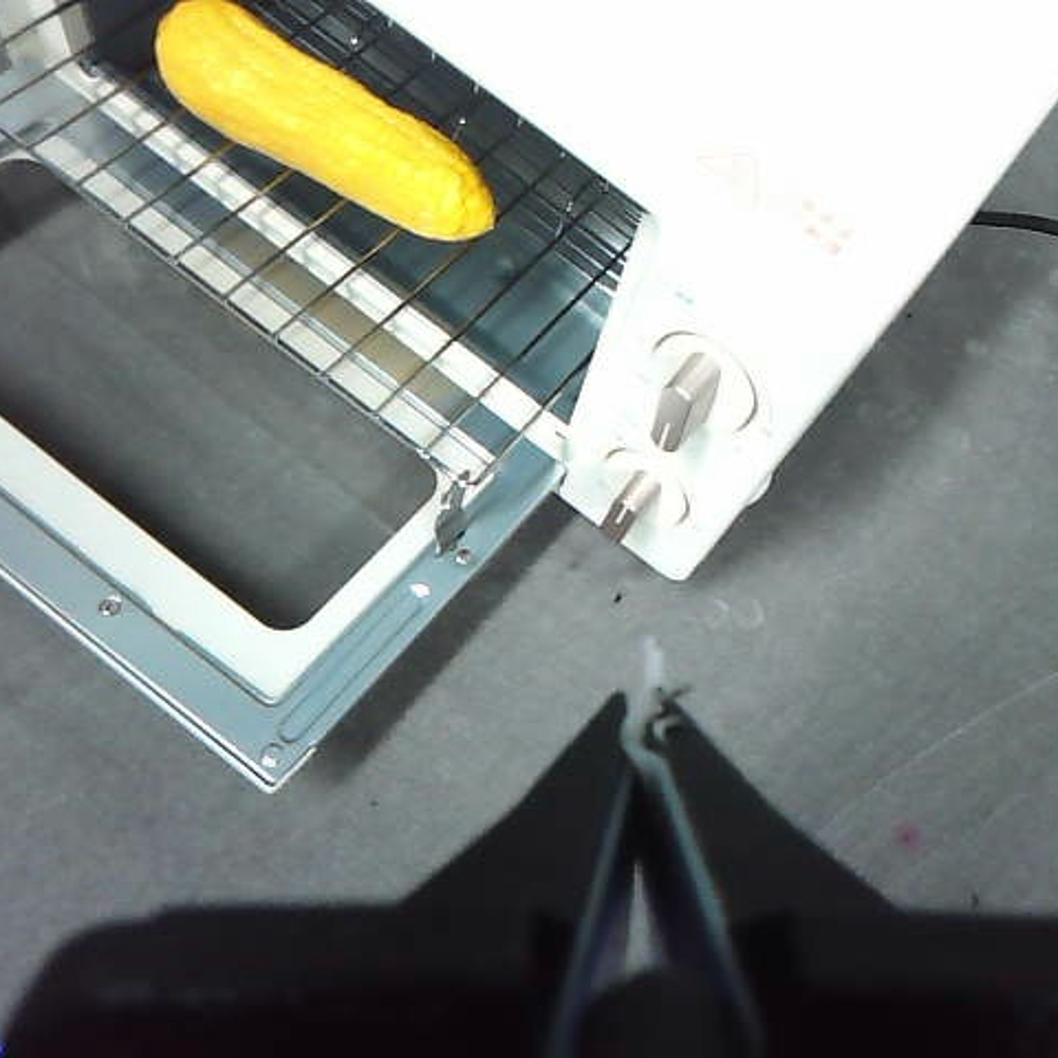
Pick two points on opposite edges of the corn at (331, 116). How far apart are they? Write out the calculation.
True size ≈ 3.9 cm
Opposite edges: (297, 170), (355, 79)
Size in the image = √((355 - 297)² + (170 - 79)²) = 108 px
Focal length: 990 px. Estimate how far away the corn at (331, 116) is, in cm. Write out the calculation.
Distance from the camera = focal length · true size / size in the image = 990 · 3.9 / 108 = 35.8 cm
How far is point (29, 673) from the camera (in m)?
0.36
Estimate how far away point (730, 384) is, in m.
0.30
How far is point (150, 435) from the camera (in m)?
0.41
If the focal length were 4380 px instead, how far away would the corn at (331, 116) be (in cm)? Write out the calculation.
Distance from the camera = focal length · true size / size in the image = 4380 · 3.9 / 108 = 158.2 cm
